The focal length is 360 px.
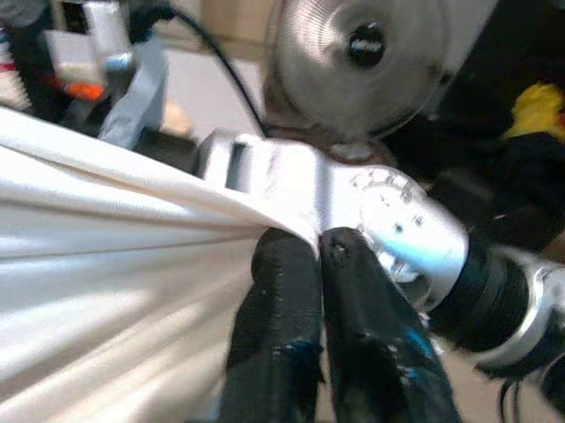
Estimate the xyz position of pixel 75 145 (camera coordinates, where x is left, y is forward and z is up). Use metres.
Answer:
(0.050, 0.084, 0.016)

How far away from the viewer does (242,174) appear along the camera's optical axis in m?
0.12

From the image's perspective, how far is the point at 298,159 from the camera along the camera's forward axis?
0.13 m

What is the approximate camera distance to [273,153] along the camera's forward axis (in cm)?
12.7

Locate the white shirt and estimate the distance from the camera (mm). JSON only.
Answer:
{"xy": [114, 265], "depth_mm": 102}

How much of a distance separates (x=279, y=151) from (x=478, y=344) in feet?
0.48

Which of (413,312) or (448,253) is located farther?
(448,253)

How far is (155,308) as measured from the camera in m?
0.11

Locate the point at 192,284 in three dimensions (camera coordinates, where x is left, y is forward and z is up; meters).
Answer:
(0.030, 0.113, -0.022)

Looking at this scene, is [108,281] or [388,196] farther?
[388,196]

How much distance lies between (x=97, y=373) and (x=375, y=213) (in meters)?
0.12

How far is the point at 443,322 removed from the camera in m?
0.18

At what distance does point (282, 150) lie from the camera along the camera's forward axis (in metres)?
0.13

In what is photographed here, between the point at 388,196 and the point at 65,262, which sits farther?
the point at 388,196

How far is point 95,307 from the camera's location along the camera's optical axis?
0.10 meters

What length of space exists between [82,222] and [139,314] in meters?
0.04

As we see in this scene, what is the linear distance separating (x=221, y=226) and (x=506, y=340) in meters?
0.17

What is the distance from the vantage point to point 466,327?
0.593 ft
